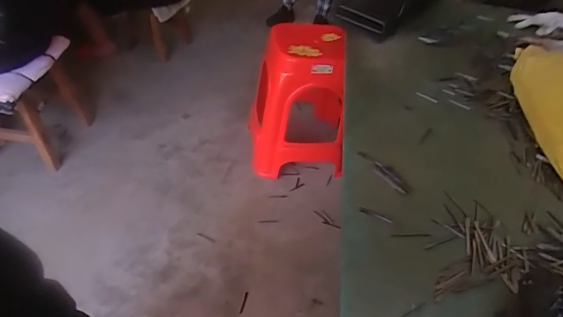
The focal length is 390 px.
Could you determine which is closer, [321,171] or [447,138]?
[447,138]

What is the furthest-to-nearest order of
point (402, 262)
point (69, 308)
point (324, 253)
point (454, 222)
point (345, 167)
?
point (324, 253) → point (345, 167) → point (454, 222) → point (402, 262) → point (69, 308)

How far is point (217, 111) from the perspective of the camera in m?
1.883

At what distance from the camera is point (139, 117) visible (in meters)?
1.854

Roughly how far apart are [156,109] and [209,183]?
62.4 centimetres

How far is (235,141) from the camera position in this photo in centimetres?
167.4

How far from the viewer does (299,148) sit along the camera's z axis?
1.393 metres

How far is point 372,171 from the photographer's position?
0.676 meters

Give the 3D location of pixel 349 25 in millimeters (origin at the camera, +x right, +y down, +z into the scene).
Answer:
(180, -355, 1040)

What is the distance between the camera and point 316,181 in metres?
1.481

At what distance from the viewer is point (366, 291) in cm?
50.0

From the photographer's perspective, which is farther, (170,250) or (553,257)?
(170,250)

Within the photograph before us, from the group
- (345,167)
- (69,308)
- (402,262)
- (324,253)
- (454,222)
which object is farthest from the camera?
(324,253)

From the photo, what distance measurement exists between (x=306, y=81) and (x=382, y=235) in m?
0.763

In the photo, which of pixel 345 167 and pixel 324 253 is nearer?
pixel 345 167

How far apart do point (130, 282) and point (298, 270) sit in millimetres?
491

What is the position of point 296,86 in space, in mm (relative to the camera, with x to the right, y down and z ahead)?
(48, -231, 1256)

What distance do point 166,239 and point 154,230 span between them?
62 mm

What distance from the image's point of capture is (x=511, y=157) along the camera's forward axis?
0.734 meters

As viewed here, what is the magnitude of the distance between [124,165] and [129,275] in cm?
55.8

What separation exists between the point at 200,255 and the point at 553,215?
36.88 inches

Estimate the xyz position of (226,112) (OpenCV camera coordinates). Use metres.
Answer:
(-0.262, -0.217, 1.854)

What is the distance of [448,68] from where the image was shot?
0.914 m
